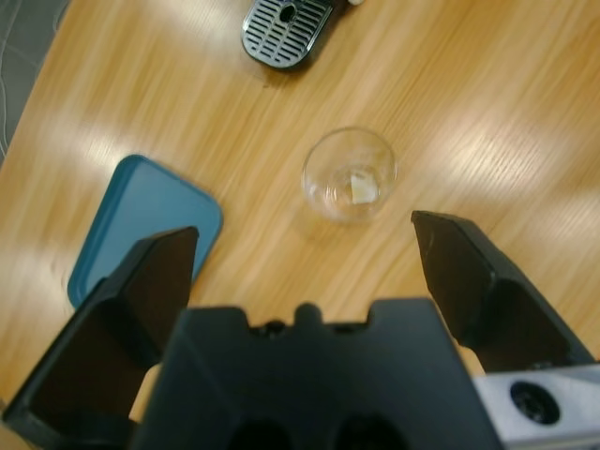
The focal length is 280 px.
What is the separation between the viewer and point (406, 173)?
0.277 metres

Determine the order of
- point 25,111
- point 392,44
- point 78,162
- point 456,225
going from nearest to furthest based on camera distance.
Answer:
point 456,225, point 392,44, point 78,162, point 25,111

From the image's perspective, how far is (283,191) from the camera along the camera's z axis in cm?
31.2

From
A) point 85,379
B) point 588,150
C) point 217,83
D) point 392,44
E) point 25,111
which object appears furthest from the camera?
point 25,111

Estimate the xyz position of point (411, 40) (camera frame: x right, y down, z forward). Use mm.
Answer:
(103, -199, 272)

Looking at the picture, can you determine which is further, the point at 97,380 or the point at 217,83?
the point at 217,83

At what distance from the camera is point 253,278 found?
0.324 metres

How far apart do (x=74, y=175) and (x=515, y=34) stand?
21.78 inches

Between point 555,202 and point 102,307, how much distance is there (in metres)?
0.327

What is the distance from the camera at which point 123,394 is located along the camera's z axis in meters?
0.074

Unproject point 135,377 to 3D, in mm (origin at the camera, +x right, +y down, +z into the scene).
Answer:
(-49, 39, 80)

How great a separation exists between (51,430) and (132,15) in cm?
49.8

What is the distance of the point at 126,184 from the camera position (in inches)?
14.40

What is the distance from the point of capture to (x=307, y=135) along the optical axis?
0.994 ft

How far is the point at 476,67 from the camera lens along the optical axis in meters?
0.258

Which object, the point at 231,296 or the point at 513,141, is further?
the point at 231,296

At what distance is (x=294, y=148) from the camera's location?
0.307 meters

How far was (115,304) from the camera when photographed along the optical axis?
0.234 feet

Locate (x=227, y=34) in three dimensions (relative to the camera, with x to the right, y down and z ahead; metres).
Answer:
(-0.093, -0.246, 0.326)

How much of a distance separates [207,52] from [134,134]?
14.1 centimetres

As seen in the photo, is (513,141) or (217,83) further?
(217,83)

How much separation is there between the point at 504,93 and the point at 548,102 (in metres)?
0.038

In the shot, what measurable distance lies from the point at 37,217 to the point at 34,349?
206 mm
